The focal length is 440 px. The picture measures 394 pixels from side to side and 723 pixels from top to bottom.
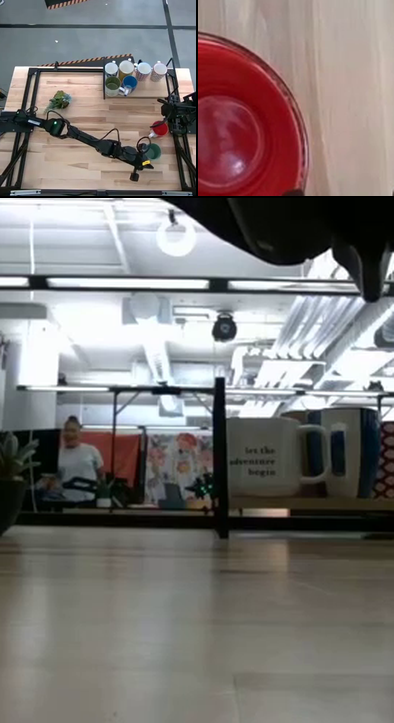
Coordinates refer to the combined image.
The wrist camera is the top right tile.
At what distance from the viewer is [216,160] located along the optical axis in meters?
0.239

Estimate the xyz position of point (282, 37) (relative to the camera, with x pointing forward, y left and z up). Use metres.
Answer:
(0.258, 0.008, 0.035)

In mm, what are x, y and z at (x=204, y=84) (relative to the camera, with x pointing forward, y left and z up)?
(214, 44, 6)

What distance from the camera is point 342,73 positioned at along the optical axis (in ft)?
0.848

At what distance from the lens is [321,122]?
257 millimetres

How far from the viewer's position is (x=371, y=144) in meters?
0.257

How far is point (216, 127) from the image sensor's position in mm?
240

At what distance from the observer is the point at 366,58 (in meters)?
0.259

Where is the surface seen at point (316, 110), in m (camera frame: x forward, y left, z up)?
(0.257, -0.012, -0.008)

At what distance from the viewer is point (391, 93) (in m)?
0.259

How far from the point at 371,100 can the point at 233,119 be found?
0.081m

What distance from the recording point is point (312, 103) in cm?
25.7

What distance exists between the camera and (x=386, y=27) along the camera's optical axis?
26.1cm
